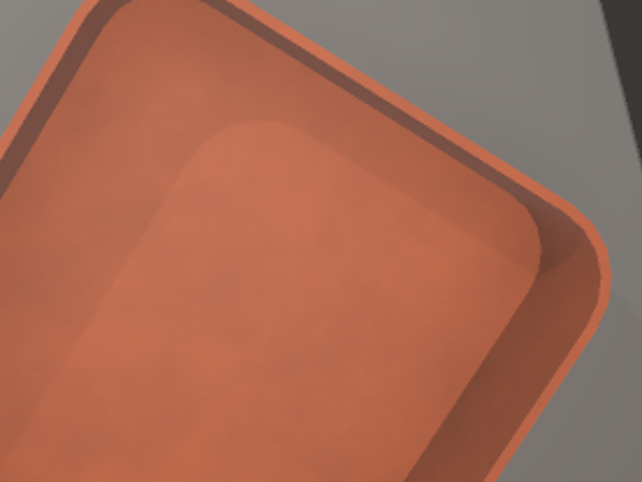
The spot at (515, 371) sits 42.7 cm from the camera.
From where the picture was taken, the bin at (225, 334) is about 44.5 cm away.
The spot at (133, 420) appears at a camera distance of 44.6 cm.
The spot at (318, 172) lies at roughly 43.8 cm from the camera.
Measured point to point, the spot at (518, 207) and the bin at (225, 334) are 14.7 cm apart.
